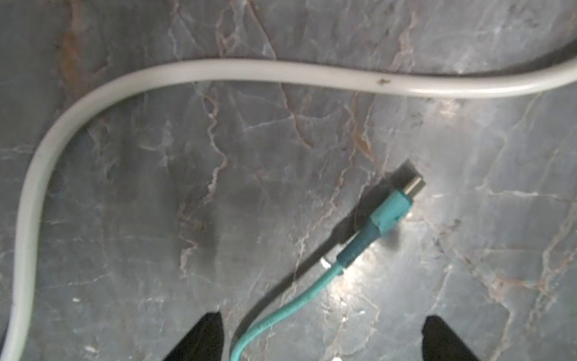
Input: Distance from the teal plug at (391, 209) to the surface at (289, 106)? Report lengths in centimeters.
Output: It's about 4.6 cm.
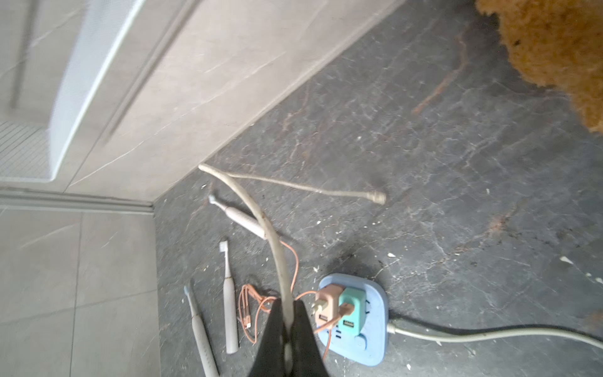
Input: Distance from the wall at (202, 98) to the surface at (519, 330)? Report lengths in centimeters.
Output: It's about 55.6 cm.
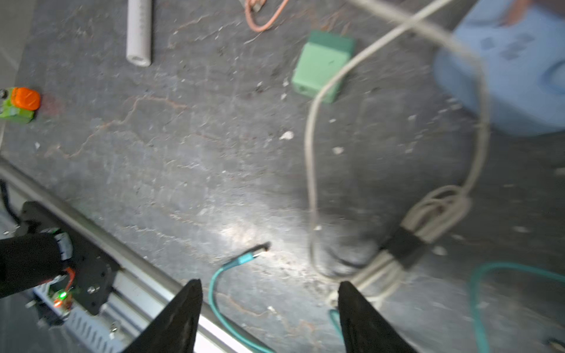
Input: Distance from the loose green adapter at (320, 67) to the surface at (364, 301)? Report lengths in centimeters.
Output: It's about 15.8 cm.
